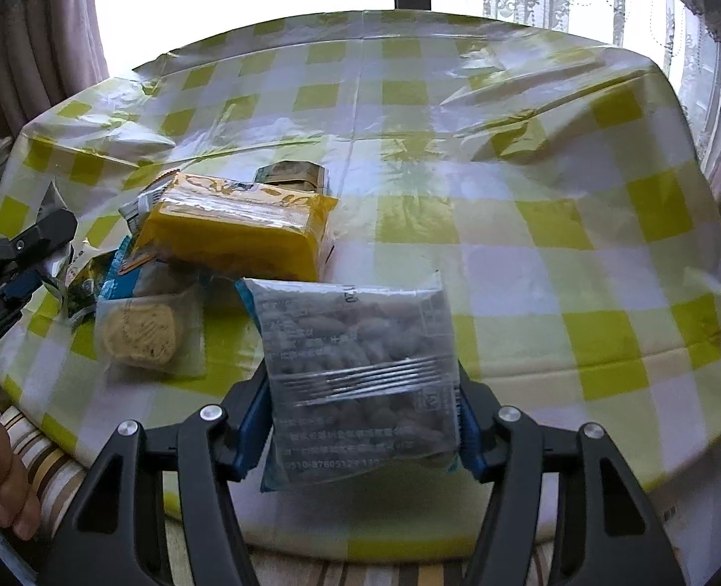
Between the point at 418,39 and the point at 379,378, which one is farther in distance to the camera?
the point at 418,39

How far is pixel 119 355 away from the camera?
13.5 cm

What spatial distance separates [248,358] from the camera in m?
0.15

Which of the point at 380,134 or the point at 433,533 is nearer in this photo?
the point at 433,533

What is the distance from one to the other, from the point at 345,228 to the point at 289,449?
154 millimetres

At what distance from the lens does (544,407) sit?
0.392 feet

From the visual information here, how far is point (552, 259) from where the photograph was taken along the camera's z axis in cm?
17.7

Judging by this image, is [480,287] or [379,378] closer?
[379,378]

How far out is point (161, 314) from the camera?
0.473 ft

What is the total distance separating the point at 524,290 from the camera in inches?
6.46

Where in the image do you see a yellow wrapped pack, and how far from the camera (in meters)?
(238, 226), 0.147 meters

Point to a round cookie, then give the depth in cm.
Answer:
(146, 332), 14.1 cm

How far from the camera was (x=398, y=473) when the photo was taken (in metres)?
0.11

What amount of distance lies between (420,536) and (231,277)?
0.16 m

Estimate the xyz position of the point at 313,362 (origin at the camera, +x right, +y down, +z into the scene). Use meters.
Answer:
(-0.015, 0.022, 0.092)

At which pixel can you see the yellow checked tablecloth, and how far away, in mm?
(530, 244), 187 mm

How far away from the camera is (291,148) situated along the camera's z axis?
0.29m

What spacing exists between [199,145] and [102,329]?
0.954 feet

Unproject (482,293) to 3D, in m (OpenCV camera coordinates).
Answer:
(0.070, 0.001, 0.166)

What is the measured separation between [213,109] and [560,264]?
0.47 meters

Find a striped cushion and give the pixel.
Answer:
(60, 468)

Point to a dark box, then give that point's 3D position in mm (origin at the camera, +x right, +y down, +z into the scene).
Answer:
(292,173), at (-55, -96, 229)
